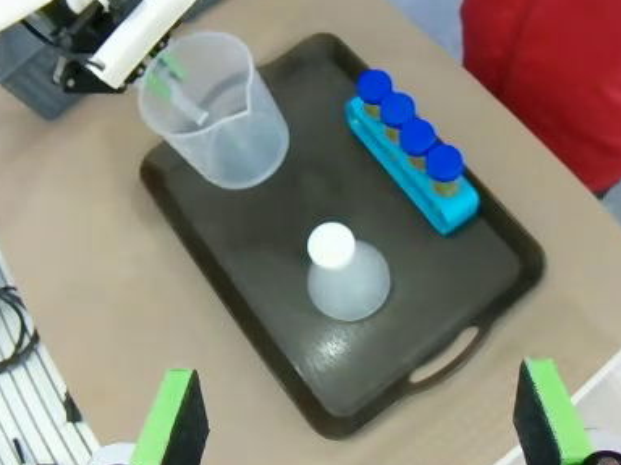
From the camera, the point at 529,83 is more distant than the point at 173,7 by 33 centimetres.
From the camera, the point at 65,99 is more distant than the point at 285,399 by 15 centimetres.
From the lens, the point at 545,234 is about 59 centimetres away.
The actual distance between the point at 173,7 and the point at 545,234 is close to 44 centimetres.
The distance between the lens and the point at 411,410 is 56 centimetres.
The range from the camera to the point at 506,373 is 55 centimetres.
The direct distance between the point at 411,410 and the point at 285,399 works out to 13 centimetres.
